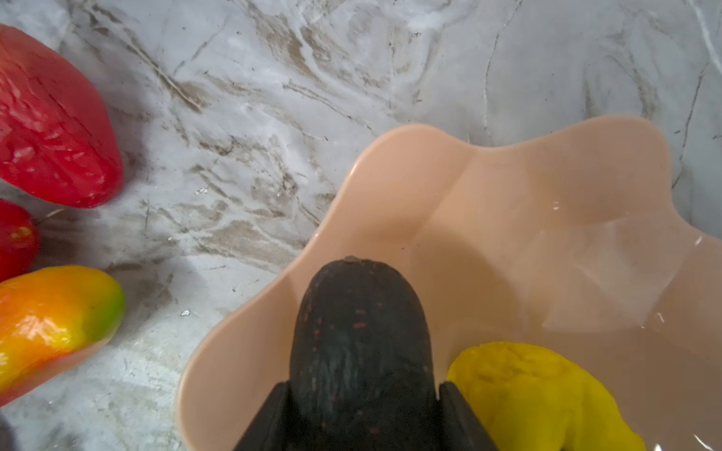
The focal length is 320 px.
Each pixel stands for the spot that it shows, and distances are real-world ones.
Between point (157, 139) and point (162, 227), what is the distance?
0.044 meters

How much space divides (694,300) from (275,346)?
174 millimetres

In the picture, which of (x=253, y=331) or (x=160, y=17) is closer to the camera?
(x=253, y=331)

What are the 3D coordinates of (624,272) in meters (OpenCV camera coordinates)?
(0.118, 0.019, 0.141)

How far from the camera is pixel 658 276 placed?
13.6 centimetres

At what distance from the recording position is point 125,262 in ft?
0.541

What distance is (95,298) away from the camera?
0.435ft

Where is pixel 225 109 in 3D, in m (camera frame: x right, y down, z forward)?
(-0.073, -0.059, 0.172)

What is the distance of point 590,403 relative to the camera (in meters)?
0.109

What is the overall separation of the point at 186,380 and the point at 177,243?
87 millimetres

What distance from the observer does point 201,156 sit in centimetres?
17.0

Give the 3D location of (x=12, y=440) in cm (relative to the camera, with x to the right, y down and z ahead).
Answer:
(-16.5, 9.5, 15.6)

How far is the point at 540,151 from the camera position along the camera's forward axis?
122 millimetres

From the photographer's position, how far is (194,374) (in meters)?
0.100

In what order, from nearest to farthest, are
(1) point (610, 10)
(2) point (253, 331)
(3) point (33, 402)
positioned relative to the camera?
1. (2) point (253, 331)
2. (3) point (33, 402)
3. (1) point (610, 10)

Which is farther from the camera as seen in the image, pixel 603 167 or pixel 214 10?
pixel 214 10

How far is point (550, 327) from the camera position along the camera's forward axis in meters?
0.160

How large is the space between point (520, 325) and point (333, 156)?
128mm

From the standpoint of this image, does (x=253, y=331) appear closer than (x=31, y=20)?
Yes

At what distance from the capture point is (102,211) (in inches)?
6.52

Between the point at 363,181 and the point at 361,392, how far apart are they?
0.063m

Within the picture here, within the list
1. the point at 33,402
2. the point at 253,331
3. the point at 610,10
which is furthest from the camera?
the point at 610,10

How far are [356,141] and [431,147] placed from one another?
6.9 centimetres
